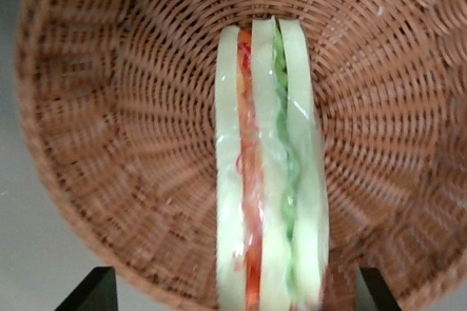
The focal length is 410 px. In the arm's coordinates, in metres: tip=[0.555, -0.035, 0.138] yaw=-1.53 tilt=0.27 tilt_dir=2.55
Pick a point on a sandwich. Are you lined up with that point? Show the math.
Sandwich: at (270, 174)
Going straight down, the gripper lands at: (256, 225)
Error right in the picture: about 0.005 m
Error up in the picture: about 0.023 m
Picture right, in the arm's axes = (cos(yaw), sin(yaw)) = (cos(-1.53), sin(-1.53)) = (0.041, -0.999)
Picture up, in the arm's axes = (-sin(yaw), cos(yaw)) = (0.999, 0.041)
Move = error right * picture right + error up * picture up = 0.005 * (0.041, -0.999) + 0.023 * (0.999, 0.041) = (0.023, -0.004) m
New position = tip + move = (0.555, -0.035) + (0.023, -0.004) = (0.578, -0.039) m
Distance to move = sqrt(0.023^2 + (-0.004)^2) = 0.023 m
Lined up (within 0.02 m)? 0.023 >= 0.02, so no
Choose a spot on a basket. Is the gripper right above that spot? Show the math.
Basket: at (436, 95)
Going straight down, the gripper lands at: (256, 225)
Error right in the picture: about 0.094 m
Error up in the picture: about 0.044 m
Picture right, in the arm's axes = (cos(yaw), sin(yaw)) = (cos(-1.53), sin(-1.53)) = (0.041, -0.999)
Picture up, in the arm's axes = (-sin(yaw), cos(yaw)) = (0.999, 0.041)
Move = error right * picture right + error up * picture up = 0.094 * (0.041, -0.999) + 0.044 * (0.999, 0.041) = (0.048, -0.092) m
New position = tip + move = (0.555, -0.035) + (0.048, -0.092) = (0.603, -0.127) m
Distance to move = sqrt(0.048^2 + (-0.092)^2) = 0.104 m
Lined up (within 0.02 m)? 0.104 >= 0.02, so no
